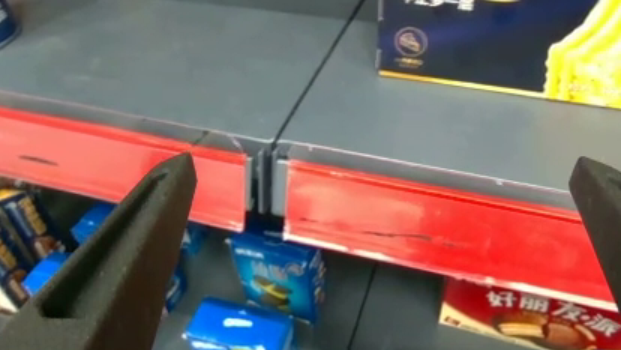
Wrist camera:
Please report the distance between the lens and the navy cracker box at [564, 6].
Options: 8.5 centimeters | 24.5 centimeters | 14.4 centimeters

24.5 centimeters

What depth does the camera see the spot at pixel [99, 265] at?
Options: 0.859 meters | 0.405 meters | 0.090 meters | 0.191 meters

0.090 meters

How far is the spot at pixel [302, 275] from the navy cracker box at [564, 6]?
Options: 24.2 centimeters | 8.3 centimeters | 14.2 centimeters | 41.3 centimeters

41.3 centimeters

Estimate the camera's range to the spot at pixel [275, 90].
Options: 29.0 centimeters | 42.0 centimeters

29.0 centimeters

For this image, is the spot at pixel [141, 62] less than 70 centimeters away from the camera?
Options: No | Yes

Yes

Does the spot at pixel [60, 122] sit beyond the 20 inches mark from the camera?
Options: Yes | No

No

